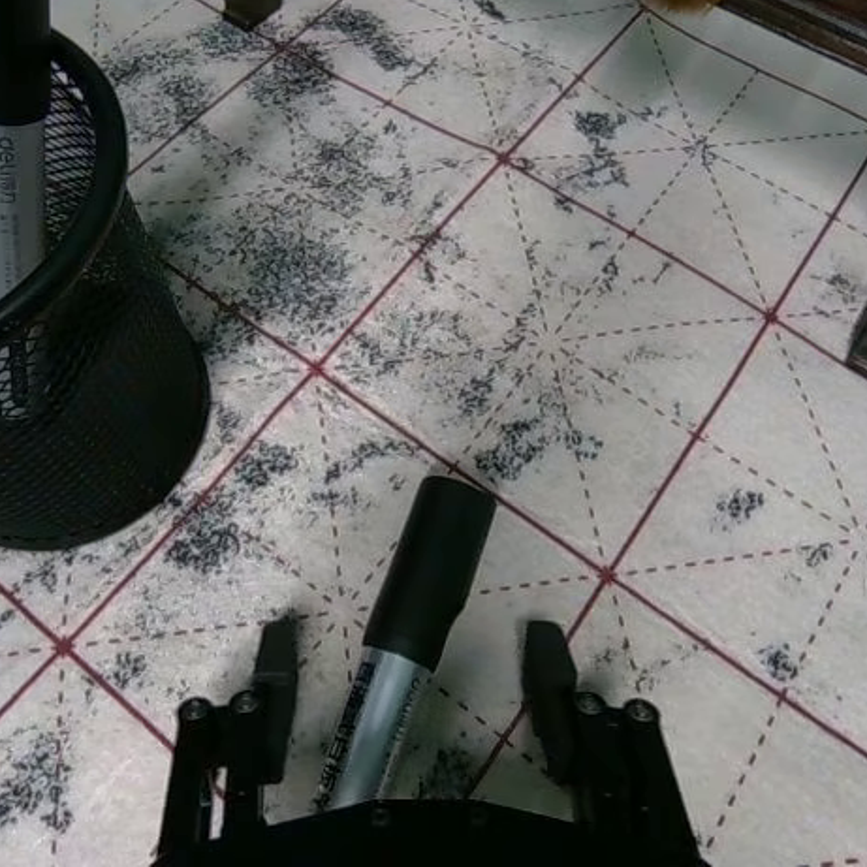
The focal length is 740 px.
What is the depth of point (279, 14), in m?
0.28
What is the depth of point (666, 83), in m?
0.26
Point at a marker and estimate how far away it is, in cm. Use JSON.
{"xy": [425, 589], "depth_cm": 17.3}
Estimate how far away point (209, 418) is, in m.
0.21
